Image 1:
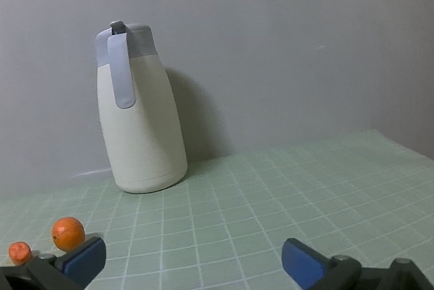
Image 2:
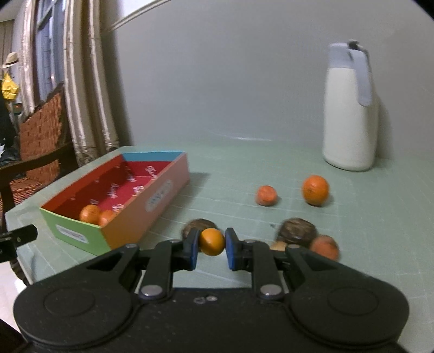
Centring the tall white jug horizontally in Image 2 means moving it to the left.
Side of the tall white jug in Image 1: left.
